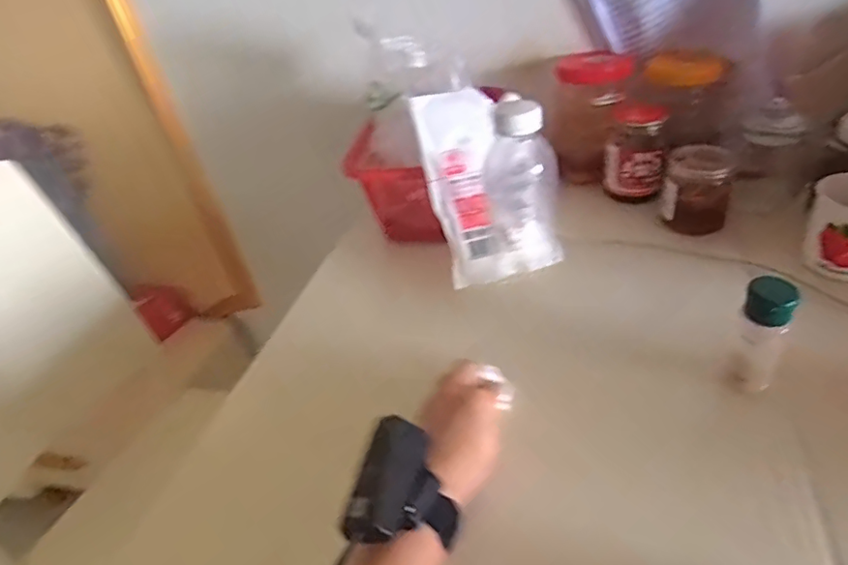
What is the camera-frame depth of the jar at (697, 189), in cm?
67.7
